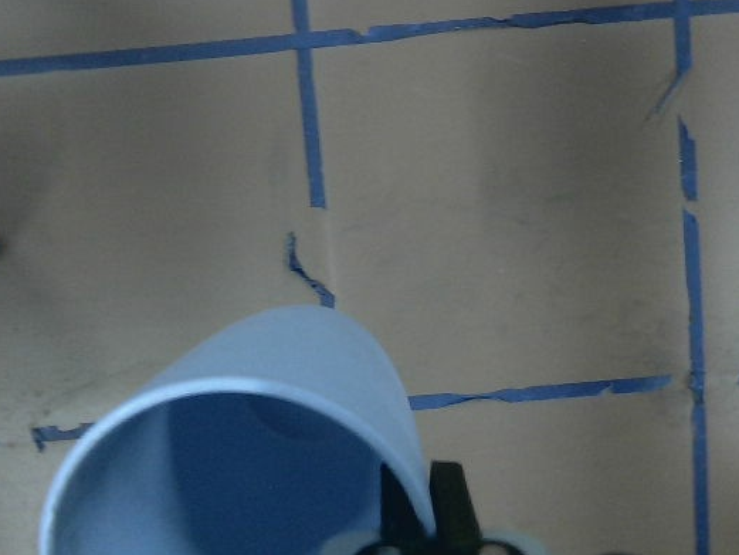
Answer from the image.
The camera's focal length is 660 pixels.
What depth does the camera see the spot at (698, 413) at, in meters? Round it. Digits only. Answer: 0.44
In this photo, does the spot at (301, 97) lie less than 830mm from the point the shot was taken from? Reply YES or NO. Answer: YES
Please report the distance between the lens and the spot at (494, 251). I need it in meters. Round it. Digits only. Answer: 0.43
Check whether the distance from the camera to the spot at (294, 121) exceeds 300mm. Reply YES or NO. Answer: YES
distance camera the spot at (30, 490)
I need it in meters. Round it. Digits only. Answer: 0.45
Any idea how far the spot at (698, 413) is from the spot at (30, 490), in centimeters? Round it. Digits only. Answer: 45
